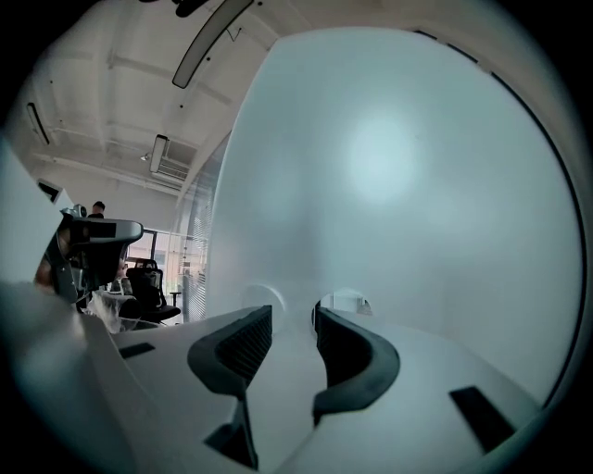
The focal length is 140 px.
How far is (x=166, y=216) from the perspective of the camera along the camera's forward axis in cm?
300.7

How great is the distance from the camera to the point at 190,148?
8.227 ft

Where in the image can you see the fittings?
(348,301)

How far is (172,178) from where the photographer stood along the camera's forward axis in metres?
2.683

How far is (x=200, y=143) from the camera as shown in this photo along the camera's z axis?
246.2cm

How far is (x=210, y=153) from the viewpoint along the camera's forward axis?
4.778 ft

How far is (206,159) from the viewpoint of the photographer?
5.096ft

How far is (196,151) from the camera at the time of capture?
8.642ft

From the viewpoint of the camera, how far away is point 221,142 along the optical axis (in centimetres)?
127.1
